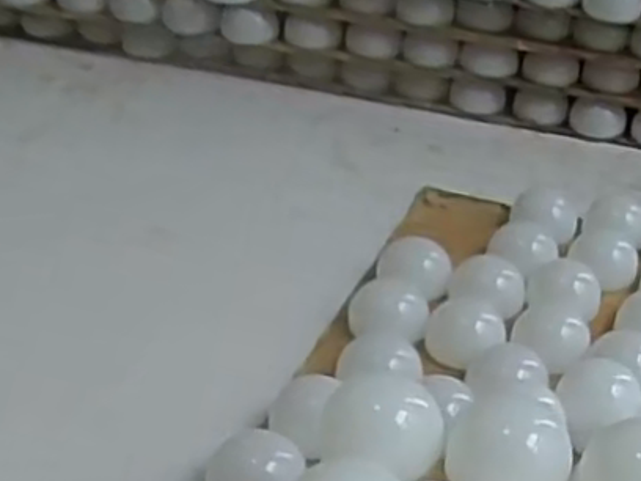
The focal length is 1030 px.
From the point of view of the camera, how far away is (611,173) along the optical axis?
106.9cm

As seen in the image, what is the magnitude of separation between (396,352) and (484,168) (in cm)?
36.6

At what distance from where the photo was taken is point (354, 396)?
545 millimetres

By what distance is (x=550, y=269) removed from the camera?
0.890 m

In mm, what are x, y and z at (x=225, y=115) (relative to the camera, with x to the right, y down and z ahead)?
(-97, -135, 1190)

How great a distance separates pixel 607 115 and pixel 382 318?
468 millimetres

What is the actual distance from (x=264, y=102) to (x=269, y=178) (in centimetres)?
15.3

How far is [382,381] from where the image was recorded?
0.559 meters

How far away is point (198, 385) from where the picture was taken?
0.888 metres

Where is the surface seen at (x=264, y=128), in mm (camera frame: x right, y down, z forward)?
(-54, -119, 1161)

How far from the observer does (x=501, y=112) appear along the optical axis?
119.8cm

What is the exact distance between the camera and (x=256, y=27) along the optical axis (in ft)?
4.129

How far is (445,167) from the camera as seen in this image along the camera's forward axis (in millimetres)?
1104

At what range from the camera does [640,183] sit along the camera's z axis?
1060mm

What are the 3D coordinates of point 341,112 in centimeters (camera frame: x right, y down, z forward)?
(2.8, -14.3, 119.5)

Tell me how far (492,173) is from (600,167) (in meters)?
0.119

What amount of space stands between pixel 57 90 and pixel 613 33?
63.0 cm
